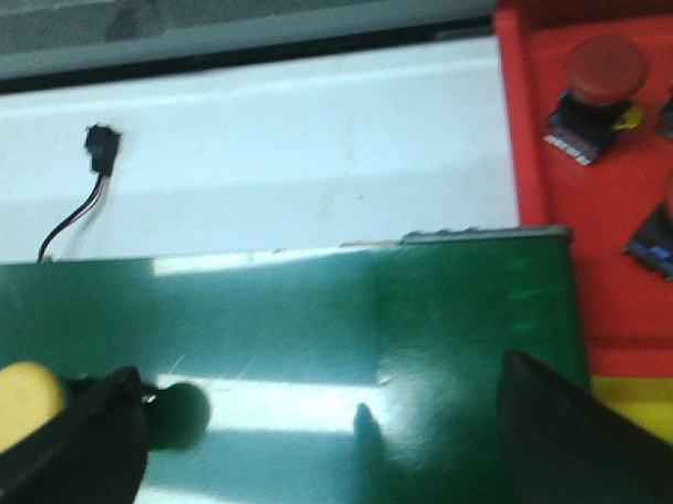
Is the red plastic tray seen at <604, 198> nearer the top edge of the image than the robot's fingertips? Yep.
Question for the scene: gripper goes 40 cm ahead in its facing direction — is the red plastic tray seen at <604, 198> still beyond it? Nope
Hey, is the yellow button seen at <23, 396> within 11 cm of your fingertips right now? Nope
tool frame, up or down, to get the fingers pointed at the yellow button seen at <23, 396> You'd move down.
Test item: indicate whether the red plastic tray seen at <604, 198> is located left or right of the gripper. The answer is right.
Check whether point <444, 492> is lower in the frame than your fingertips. Yep.
